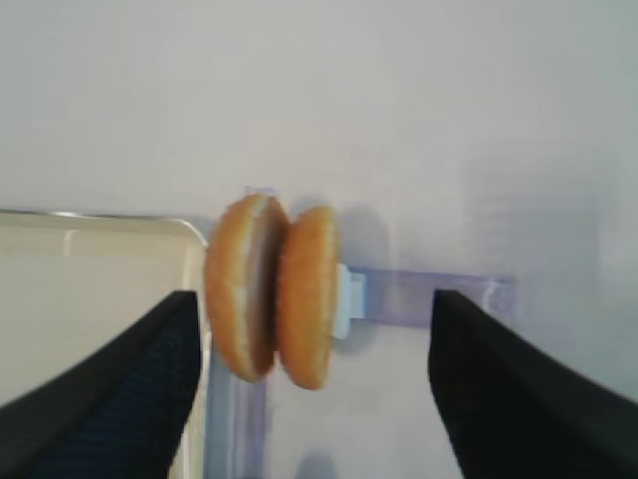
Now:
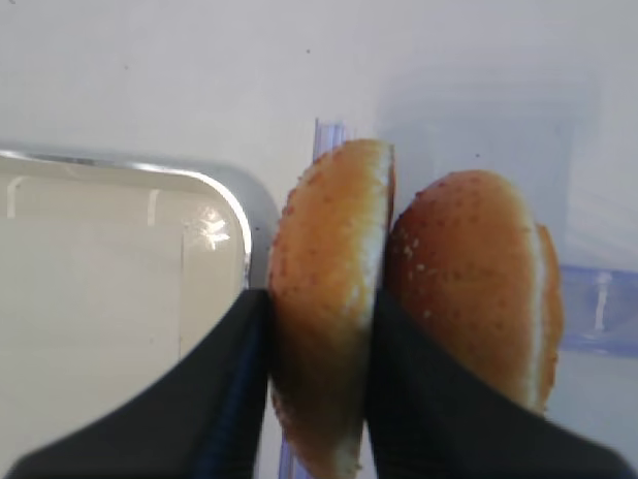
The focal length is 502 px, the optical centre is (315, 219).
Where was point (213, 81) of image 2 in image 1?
[192, 165]
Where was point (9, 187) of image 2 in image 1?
[69, 236]
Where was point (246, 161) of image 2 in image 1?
[212, 213]
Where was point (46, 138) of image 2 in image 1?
[92, 205]
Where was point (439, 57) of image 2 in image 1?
[326, 144]
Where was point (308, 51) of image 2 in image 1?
[248, 144]
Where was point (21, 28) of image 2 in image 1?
[79, 140]
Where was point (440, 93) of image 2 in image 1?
[328, 165]
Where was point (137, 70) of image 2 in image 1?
[147, 161]
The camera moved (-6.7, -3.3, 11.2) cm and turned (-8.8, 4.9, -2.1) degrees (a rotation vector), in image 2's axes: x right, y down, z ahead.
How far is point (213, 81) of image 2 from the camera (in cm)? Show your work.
In image 1: (192, 165)
Lens distortion: small
With the camera's turn undone = (192, 165) rotated by (8.8, -4.9, 2.1) degrees = (144, 77)
Parallax in x = 144 - 213 = -69 px
Pixels from centre = 144 - 315 = -171 px
Depth = (focal length × move right - pixels from centre × move ahead) / parallax = (502 × (-6.7) - (-171) × 11.2) / (-69) = (-3363.4 - (-1915.2)) / (-69) = -1448.2 / (-69) = 21.0 cm
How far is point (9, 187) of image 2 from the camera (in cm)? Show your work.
In image 1: (69, 236)
Lens distortion: small
With the camera's turn undone = (69, 236) rotated by (8.8, -4.9, 2.1) degrees = (12, 147)
Parallax in y = 147 - 187 = -40 px
Pixels from centre = 147 - 219 = -72 px
Depth = (focal length × move down - pixels from centre × move ahead) / parallax = (502 × (-3.3) - (-72) × 11.2) / (-40) = (-1656.6 - (-806.4)) / (-40) = -850.2 / (-40) = 21.3 cm
